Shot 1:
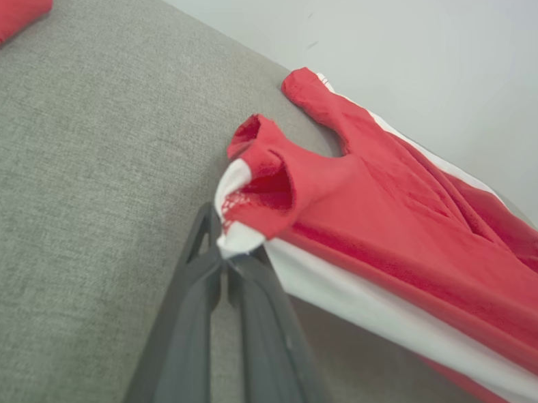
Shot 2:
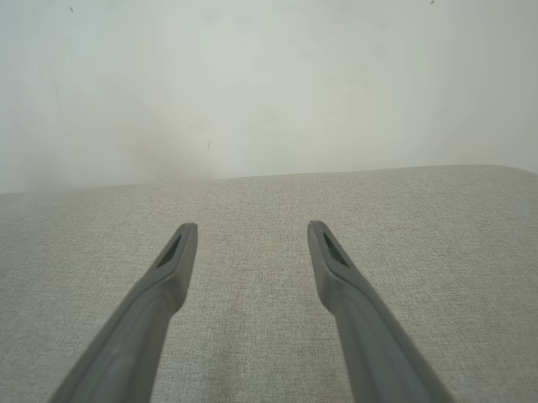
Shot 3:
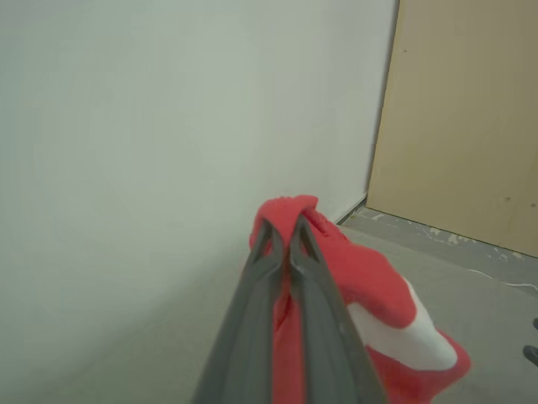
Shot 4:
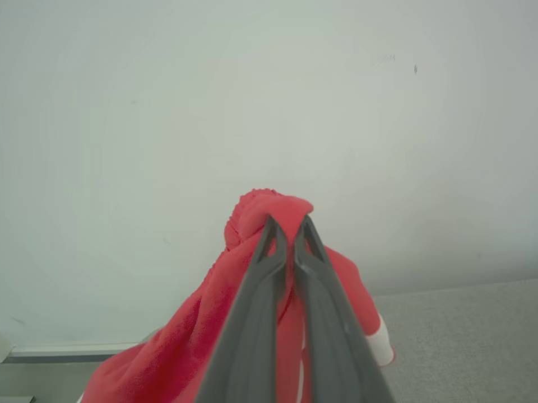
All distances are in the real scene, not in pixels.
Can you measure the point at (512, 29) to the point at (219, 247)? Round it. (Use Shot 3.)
roughly 114 cm
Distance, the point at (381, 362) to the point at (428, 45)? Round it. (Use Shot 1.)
roughly 60 cm
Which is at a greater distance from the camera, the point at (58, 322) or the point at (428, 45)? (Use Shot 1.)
the point at (428, 45)
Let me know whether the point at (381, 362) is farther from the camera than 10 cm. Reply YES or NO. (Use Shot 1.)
YES
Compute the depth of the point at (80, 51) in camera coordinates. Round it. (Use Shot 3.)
roughly 36 cm
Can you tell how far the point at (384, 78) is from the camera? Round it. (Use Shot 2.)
roughly 49 cm
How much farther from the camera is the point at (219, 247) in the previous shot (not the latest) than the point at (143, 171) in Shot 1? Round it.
50 cm
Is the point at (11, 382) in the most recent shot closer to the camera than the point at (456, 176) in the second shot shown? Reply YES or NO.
NO
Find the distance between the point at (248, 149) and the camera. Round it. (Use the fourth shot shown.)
roughly 39 cm
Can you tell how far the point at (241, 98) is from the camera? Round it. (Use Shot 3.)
roughly 61 cm
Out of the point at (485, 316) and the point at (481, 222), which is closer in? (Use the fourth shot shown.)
the point at (485, 316)
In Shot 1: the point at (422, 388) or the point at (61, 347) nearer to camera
the point at (61, 347)
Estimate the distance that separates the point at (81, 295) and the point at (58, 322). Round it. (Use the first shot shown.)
roughly 1 cm
